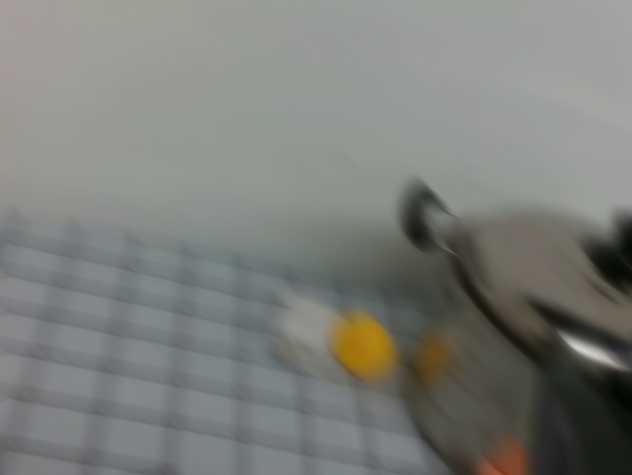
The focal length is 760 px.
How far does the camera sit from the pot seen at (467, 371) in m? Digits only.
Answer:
0.577
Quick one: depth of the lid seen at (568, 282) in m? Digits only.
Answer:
0.562
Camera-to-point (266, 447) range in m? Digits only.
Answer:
0.562
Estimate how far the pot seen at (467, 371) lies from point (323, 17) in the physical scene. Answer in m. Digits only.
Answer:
0.311
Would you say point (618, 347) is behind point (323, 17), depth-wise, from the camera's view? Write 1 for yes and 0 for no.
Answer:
0
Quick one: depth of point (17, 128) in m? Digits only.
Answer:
0.669
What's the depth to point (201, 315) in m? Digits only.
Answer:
0.666
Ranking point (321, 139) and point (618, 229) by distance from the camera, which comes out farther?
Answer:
point (321, 139)
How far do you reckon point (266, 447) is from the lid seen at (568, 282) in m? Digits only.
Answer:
0.251
